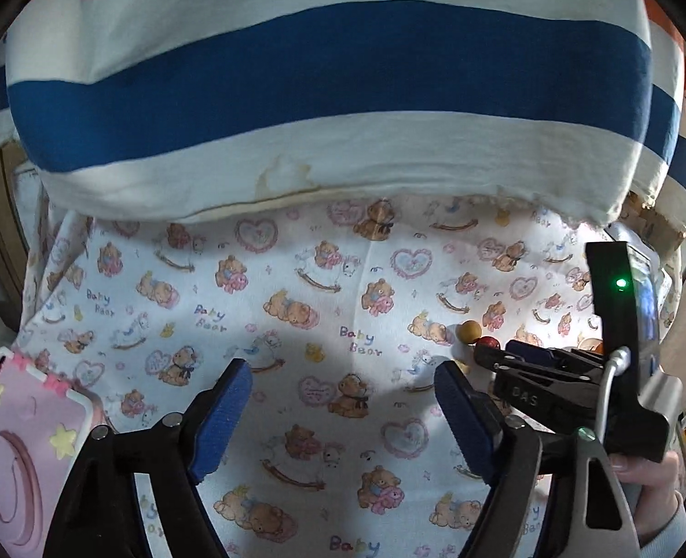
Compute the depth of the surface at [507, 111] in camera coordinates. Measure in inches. 4.1 in
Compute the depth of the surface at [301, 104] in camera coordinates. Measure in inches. 4.6 in
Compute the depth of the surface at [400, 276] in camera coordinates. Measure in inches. 9.6 in
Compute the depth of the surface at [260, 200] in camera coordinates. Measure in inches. 5.3 in
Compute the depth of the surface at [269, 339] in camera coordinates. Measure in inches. 8.6 in
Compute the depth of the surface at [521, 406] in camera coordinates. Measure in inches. 4.8 in
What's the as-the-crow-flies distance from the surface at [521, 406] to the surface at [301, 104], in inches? 7.7 in
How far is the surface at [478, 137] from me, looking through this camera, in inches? 4.6 in
